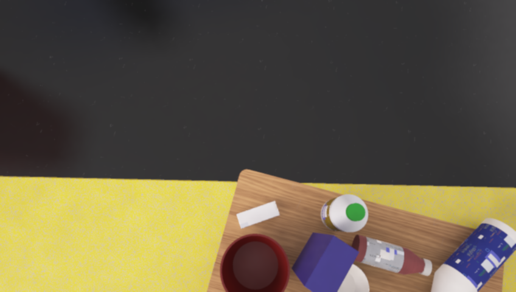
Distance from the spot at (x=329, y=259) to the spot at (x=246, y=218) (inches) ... 9.2
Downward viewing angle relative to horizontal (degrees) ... 76
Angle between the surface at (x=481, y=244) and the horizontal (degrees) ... 44
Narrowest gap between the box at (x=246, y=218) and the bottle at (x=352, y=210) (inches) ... 3.4
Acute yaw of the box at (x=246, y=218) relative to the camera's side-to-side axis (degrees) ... 19
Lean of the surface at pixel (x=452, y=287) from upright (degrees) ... 56
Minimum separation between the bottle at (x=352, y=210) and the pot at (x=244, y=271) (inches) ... 4.0
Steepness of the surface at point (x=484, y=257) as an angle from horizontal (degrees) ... 14
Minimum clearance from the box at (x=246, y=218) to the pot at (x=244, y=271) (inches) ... 1.0
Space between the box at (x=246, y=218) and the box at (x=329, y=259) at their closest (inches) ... 3.0
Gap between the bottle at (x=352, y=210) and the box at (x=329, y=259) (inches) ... 1.0
